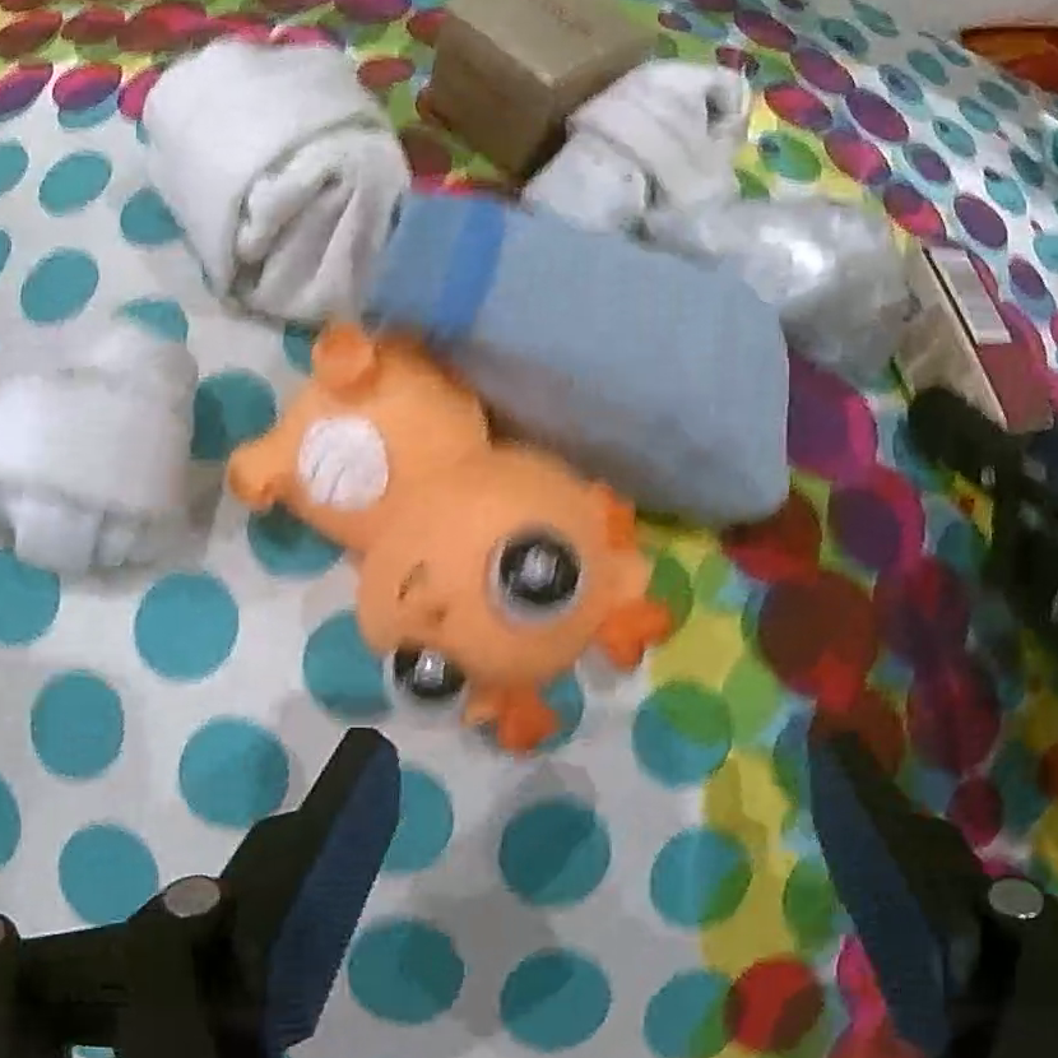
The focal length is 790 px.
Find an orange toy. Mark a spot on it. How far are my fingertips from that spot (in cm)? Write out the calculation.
Where the fingertips would meet: at (601, 732), depth ≈ 13.1 cm
Orange toy: at (464, 530), depth ≈ 13.2 cm
Forward = object depth − fingertip depth = 13.2 − 13.1 = 0.1 cm
Right of the fingertips ≈ -2.3 cm
Down from the fingertips ≈ -3.4 cm
Distance = √(forward² + right² + down²) = √(0.1² + (-2.3)² + (-3.4)²) = 4.1 cm
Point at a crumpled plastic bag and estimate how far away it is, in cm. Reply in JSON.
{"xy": [821, 263], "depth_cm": 18.5}
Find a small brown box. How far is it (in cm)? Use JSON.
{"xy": [528, 59], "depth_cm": 17.8}
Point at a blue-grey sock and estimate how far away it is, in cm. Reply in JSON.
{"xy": [617, 339], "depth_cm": 14.2}
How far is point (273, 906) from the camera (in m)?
0.071
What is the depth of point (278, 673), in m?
0.157
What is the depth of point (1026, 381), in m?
0.212
